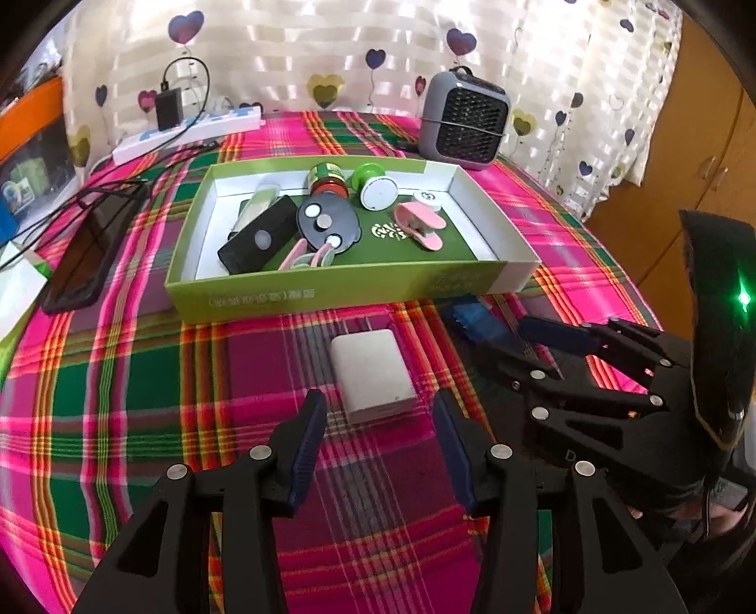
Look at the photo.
(1) Let me know whether the white square wall charger @ (x=373, y=380) exceeds 2 cm in width.
(a) Yes
(b) No
Solution: (a) Yes
(2) What distance is the pink clip @ (x=416, y=218) from the camera at?
(a) 20.9 cm
(b) 34.0 cm
Solution: (a) 20.9 cm
